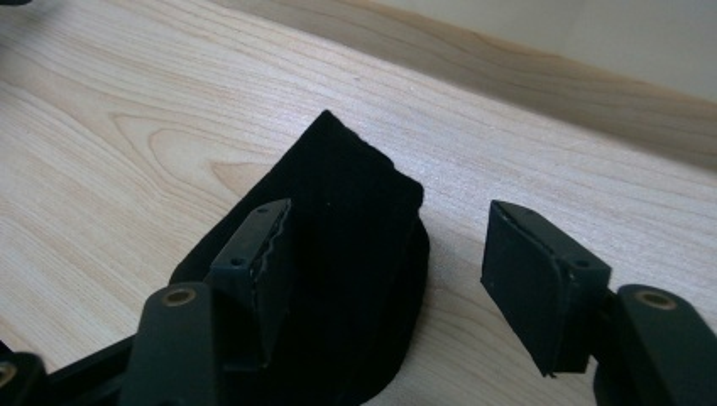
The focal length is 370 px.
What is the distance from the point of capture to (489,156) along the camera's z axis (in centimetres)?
13.9

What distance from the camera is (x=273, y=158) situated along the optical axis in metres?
0.164

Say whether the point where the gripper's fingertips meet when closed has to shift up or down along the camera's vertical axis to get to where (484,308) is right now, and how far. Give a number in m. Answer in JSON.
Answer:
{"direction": "down", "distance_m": 0.031}

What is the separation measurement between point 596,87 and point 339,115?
98 millimetres

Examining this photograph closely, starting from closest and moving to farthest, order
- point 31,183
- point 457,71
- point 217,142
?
point 457,71
point 217,142
point 31,183

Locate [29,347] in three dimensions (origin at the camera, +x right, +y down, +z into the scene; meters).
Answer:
(-0.164, 0.073, 0.183)

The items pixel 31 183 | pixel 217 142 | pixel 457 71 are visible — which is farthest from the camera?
pixel 31 183

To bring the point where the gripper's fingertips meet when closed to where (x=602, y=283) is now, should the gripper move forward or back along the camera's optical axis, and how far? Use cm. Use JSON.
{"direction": "back", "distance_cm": 4.6}

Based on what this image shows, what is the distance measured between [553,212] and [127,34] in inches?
9.09

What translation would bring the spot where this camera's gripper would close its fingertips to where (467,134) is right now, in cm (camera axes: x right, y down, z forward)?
(3.4, -3.3, 3.0)

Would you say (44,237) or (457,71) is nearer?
(457,71)

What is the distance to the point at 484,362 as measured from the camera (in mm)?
128

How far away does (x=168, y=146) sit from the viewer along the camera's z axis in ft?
0.595

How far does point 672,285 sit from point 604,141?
2.03 inches

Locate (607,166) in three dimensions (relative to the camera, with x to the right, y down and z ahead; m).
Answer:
(0.088, -0.013, 0.128)

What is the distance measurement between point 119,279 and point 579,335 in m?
0.190

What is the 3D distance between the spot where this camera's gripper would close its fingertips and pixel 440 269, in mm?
38

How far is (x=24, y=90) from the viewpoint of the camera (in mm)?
217

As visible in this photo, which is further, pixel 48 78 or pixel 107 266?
pixel 48 78

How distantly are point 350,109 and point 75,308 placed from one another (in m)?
0.166

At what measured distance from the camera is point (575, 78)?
135mm

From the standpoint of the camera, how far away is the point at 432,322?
135mm

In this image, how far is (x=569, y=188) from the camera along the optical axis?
0.130 meters

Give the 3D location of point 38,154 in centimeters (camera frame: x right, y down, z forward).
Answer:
(-18.0, -2.7, 20.5)

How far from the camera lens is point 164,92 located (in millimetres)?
188

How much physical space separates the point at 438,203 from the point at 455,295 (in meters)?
0.034

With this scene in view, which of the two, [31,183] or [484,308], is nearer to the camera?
[484,308]
